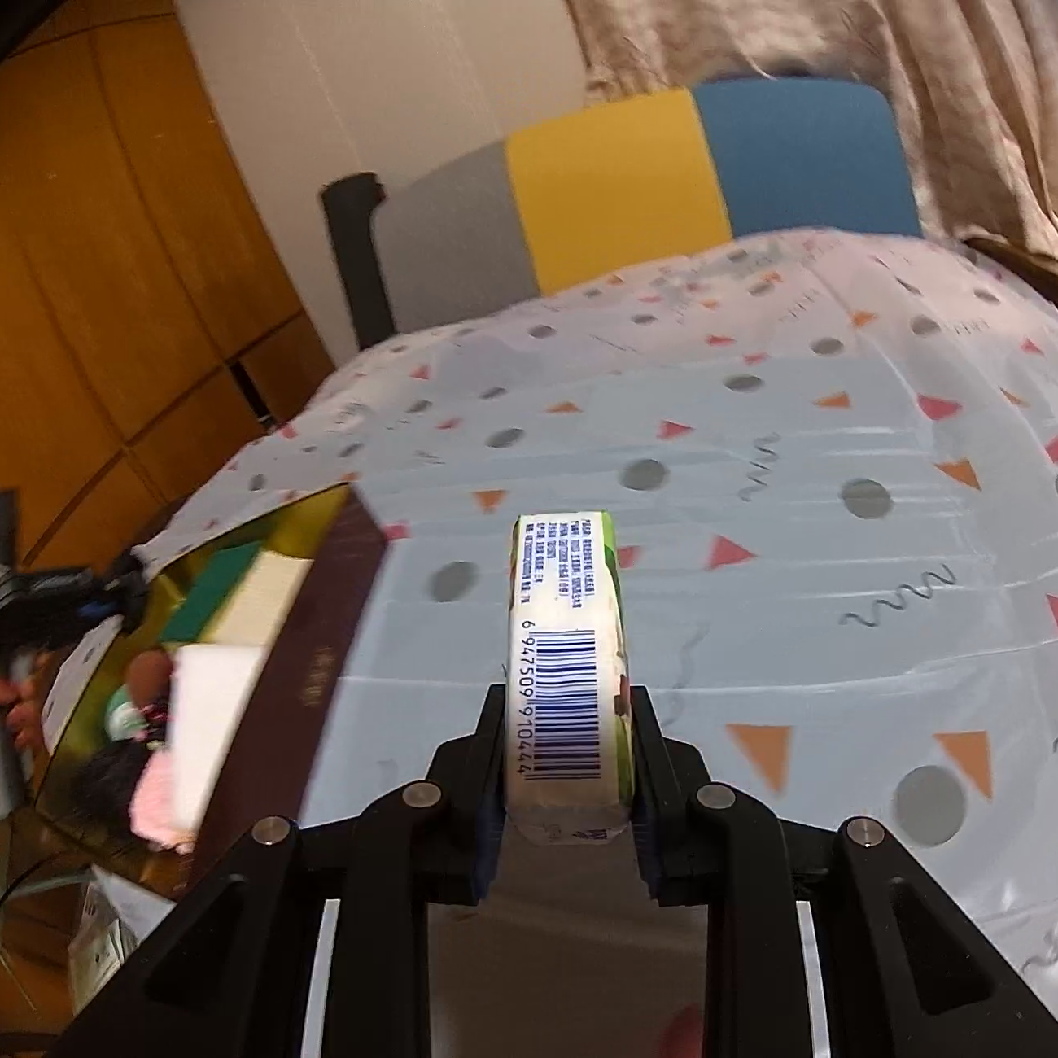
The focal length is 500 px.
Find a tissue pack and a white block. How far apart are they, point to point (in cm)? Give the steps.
Tissue pack: pixel (569, 660), depth ≈ 9.7 cm
White block: pixel (215, 725), depth ≈ 18.4 cm
Offset in the image plane ≈ 17.4 cm
Depth offset = 18.4 - 9.7 = 8.7 cm
Total distance = √(offset in the image plane² + depth offset²) = √(17.4² + 8.7²) = 19.5 cm
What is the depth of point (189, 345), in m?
0.925
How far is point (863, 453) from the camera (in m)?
0.264
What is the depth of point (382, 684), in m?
0.240
